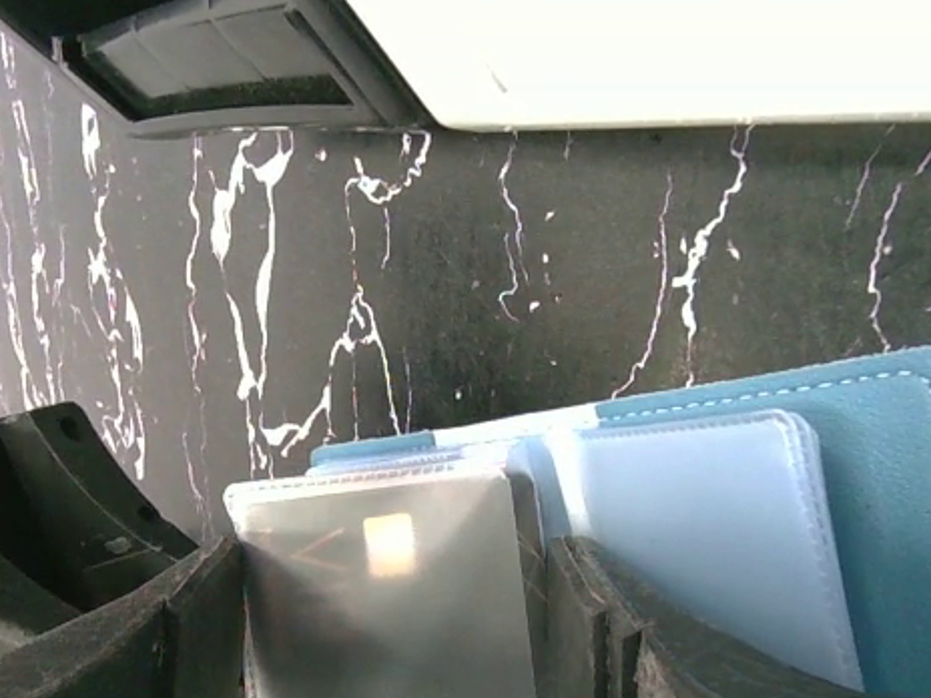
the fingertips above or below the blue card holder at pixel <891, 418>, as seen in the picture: below
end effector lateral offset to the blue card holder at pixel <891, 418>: 6.7 centimeters to the right
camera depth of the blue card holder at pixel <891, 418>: 10.4 centimeters
